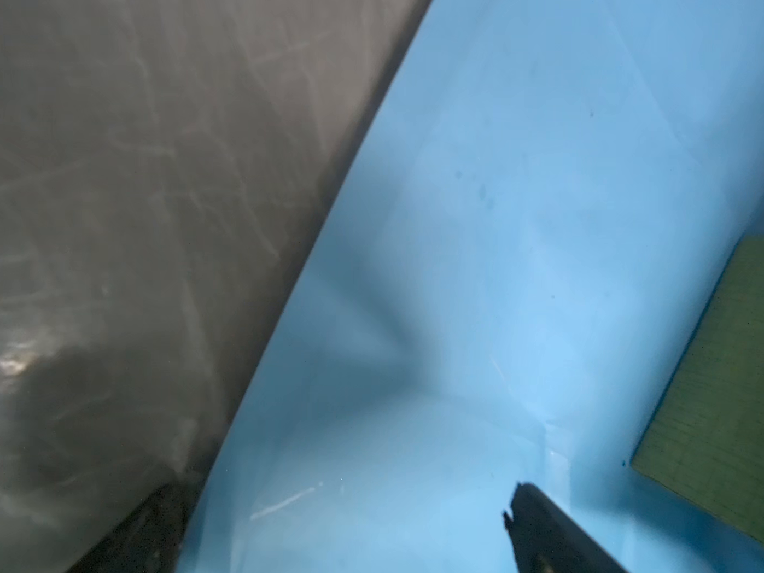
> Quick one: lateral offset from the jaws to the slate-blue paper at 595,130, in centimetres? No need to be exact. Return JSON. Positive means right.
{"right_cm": 9}
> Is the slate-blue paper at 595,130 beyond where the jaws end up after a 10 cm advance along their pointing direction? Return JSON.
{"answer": false}
